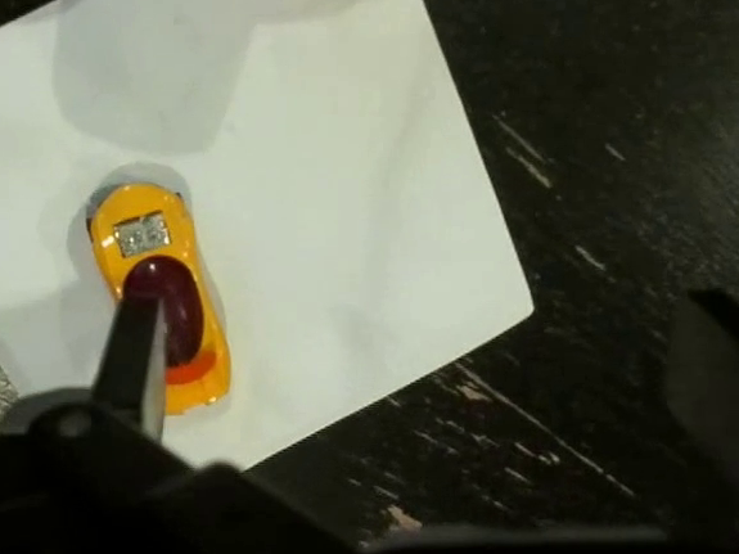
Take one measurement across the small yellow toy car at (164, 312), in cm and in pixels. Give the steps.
True size ~ 7.2 cm
Opposite edges: (127, 184), (192, 408)
Size in the image = sqrt((192 - 127)**2 + (408 - 184)**2) = 233 px
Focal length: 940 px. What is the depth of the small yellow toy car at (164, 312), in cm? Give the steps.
Depth = focal length * true size / size in the image = 940 * 7.2 / 233 = 29.0 cm
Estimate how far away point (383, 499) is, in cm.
34.0
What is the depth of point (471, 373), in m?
0.33
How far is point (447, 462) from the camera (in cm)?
34.1
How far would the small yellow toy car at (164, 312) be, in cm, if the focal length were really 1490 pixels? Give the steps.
Depth = focal length * true size / size in the image = 1490 * 7.2 / 233 = 46.0 cm
